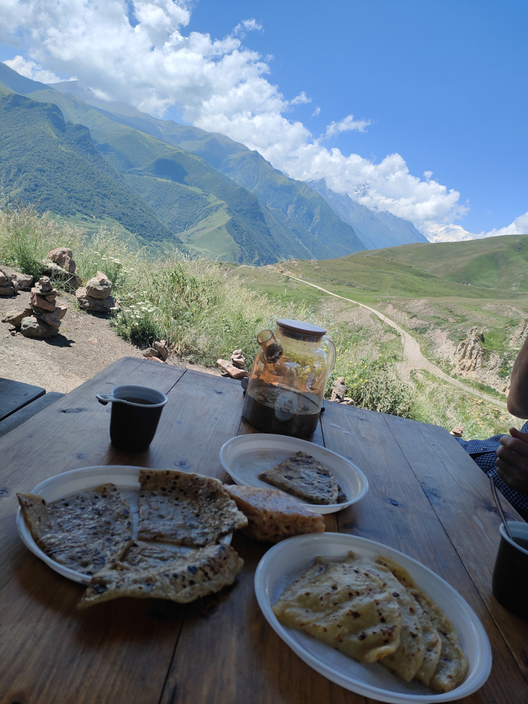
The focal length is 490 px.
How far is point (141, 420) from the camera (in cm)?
64.5
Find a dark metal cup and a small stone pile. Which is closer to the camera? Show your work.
Dark metal cup: at (133, 416), depth ~ 64.2 cm
Small stone pile: at (43, 312), depth ~ 230.8 cm
Comparison: 64.2 < 230.8
Answer: dark metal cup
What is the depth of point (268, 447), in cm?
74.8
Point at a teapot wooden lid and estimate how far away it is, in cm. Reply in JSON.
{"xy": [301, 329], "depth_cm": 78.7}
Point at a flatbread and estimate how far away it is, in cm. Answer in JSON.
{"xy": [165, 573], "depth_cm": 43.1}
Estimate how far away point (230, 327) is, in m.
3.010
